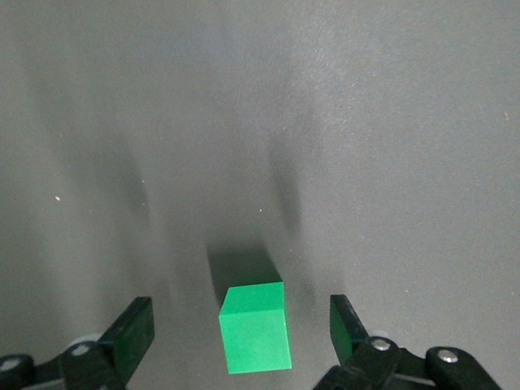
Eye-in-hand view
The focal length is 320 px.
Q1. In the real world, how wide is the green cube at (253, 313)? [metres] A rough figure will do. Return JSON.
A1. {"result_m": 0.03}

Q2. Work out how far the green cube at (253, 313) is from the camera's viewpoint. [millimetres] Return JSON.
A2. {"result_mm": 160}

